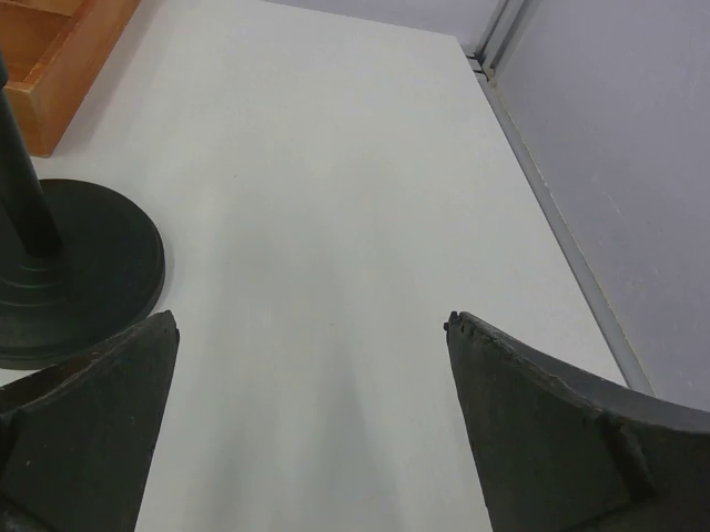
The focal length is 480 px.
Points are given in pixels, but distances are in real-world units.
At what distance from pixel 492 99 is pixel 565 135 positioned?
9.8 centimetres

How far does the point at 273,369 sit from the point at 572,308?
20.3 centimetres

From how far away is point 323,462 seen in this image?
21.8 centimetres

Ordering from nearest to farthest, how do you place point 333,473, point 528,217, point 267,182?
point 333,473 → point 267,182 → point 528,217

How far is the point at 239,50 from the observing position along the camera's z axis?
1.360ft

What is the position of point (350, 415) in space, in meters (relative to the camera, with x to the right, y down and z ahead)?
(-0.003, 0.073, 0.236)

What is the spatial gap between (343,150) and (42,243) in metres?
0.219

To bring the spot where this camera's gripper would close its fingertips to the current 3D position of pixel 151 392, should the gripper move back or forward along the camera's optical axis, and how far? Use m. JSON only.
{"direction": "back", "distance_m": 0.028}

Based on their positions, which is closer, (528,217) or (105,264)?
(105,264)

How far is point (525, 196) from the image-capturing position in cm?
38.6

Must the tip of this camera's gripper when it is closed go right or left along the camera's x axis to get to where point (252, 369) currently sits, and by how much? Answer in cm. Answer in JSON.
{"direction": "left", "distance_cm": 3.7}

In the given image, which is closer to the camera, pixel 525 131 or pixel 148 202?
pixel 148 202

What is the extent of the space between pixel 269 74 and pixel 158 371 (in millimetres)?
336

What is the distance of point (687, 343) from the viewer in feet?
1.082

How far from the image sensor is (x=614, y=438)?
0.229 feet

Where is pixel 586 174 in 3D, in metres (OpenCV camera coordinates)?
(0.193, -0.077, 0.418)

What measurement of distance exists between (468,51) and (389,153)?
0.862 ft

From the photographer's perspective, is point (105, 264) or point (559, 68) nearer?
point (105, 264)

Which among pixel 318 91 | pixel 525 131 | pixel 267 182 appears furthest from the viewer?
pixel 525 131

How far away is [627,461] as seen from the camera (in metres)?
0.067

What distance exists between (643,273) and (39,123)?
0.414m

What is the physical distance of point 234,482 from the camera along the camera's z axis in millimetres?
202

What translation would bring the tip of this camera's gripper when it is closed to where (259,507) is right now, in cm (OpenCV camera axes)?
(-2.7, 8.5, 5.0)

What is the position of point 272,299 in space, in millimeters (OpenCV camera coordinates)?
(-47, 19, 265)

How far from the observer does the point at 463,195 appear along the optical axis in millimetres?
368

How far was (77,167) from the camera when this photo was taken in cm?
28.5

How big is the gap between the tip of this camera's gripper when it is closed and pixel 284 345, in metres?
0.106
